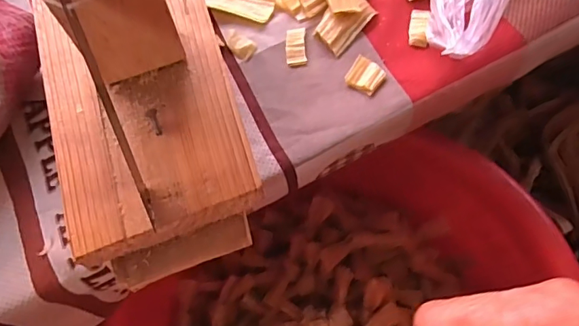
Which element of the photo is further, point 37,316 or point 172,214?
point 37,316

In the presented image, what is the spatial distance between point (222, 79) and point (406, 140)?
181 mm

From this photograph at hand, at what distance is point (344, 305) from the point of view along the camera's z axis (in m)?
0.409

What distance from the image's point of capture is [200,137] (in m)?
0.229

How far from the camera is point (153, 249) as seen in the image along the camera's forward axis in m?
0.228

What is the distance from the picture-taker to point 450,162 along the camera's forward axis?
0.364 meters

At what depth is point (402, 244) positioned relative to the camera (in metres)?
0.429

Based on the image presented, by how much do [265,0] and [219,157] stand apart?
12.7 cm

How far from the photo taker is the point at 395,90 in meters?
0.278

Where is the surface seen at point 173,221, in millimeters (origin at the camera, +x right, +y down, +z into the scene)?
(-51, 26, 216)

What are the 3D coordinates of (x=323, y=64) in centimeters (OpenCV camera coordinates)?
(2.0, -5.7, 28.7)

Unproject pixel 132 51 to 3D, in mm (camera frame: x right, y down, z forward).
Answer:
(-71, -51, 223)

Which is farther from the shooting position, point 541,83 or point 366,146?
point 541,83

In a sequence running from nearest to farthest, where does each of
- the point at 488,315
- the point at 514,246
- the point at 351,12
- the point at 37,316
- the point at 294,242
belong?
the point at 488,315
the point at 37,316
the point at 351,12
the point at 514,246
the point at 294,242

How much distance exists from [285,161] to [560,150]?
18.79 inches

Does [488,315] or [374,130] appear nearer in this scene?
[488,315]

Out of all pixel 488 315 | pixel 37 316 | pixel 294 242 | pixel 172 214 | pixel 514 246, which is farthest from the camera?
pixel 294 242

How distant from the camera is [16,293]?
0.246 meters

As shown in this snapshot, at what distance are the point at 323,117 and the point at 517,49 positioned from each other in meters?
0.123

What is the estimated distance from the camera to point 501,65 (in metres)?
0.290

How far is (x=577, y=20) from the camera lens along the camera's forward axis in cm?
28.9

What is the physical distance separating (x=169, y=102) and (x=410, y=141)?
7.94 inches

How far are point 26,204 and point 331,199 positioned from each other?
10.05 inches
